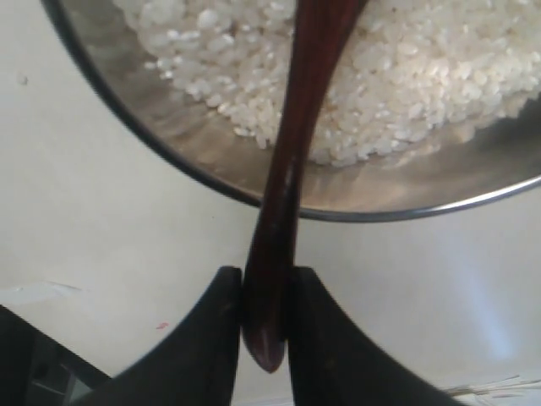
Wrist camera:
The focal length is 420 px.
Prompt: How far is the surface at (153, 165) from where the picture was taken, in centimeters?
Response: About 19.3 cm.

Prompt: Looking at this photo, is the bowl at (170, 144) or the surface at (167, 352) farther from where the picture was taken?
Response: The bowl at (170, 144) is farther.

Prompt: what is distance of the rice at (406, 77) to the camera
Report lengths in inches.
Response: Estimated at 4.3 in.

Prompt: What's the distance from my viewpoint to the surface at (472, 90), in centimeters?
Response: It's about 11.4 cm away.

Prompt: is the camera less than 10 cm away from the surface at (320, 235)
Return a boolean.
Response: False

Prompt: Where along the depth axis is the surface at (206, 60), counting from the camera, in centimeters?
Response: Maybe 10.1 cm.

